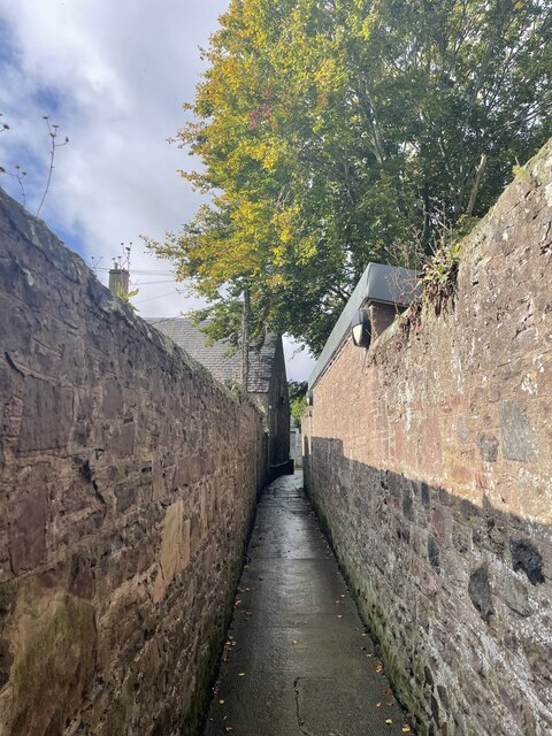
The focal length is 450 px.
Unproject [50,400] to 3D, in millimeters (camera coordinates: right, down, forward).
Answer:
(-772, 112, 1539)

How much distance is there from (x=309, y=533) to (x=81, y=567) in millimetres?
9110

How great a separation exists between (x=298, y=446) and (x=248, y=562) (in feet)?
102

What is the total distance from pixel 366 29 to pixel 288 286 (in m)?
6.39

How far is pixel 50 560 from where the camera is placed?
1514 millimetres

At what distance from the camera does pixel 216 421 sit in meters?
4.89

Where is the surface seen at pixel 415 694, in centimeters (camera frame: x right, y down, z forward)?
(110, 256, 354)

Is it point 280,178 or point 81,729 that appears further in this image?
point 280,178

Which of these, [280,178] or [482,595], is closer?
[482,595]

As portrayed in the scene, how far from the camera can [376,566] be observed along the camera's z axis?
199 inches

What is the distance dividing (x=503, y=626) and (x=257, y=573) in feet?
18.1

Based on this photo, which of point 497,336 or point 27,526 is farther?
point 497,336

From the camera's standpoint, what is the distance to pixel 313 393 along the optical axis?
14172 millimetres

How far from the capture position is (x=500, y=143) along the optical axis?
10633 mm

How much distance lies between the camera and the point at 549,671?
1885mm

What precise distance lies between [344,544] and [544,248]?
20.5 feet

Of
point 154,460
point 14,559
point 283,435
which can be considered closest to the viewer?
point 14,559

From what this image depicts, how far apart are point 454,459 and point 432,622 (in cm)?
128

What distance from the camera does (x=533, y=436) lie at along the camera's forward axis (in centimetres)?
205

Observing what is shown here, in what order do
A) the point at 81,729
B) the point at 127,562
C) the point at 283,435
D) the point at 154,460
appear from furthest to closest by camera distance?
the point at 283,435 → the point at 154,460 → the point at 127,562 → the point at 81,729

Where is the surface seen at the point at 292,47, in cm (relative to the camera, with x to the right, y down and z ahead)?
(34, -657, 925)

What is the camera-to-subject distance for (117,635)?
203 cm

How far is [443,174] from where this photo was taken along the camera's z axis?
10594mm
